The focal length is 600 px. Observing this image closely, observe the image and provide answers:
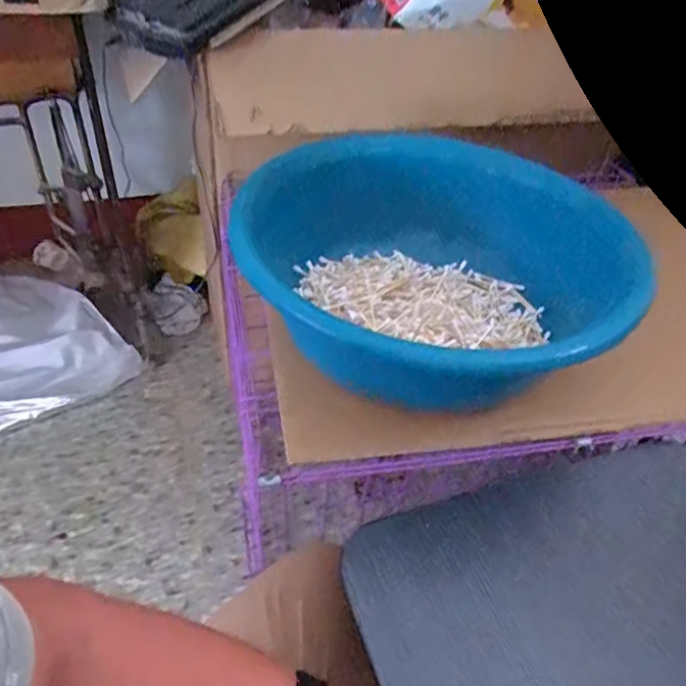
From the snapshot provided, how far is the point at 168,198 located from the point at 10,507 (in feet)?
2.273

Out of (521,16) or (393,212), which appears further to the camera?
(521,16)

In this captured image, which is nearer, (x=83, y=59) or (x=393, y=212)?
(x=393, y=212)

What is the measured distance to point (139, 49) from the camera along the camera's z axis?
0.795 m

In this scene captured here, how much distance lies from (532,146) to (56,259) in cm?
110.0

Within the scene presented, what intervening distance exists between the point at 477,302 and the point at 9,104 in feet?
2.698

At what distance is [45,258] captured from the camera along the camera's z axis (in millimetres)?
1409

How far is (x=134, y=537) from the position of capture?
3.301 ft

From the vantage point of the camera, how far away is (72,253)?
1408 mm

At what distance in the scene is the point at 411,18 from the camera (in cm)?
80.0

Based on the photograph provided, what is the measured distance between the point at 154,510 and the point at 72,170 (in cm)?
59.4

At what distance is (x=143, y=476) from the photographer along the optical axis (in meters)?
1.101

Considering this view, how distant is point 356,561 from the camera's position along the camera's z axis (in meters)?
0.502

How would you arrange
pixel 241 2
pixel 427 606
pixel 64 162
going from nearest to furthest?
pixel 427 606 < pixel 241 2 < pixel 64 162

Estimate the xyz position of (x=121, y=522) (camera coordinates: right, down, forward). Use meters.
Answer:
(-0.378, 0.307, 1.024)

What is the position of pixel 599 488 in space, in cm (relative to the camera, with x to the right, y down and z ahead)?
(23.9, 13.5, 55.8)

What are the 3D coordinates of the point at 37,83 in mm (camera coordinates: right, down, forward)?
(-462, -392, 904)

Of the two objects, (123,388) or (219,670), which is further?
(123,388)

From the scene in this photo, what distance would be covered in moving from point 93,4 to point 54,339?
28.05 inches

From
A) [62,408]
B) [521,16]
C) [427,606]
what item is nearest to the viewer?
[427,606]

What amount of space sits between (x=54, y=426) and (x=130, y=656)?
94.9 cm

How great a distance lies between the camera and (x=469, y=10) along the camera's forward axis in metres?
0.824

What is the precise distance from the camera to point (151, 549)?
0.991 meters
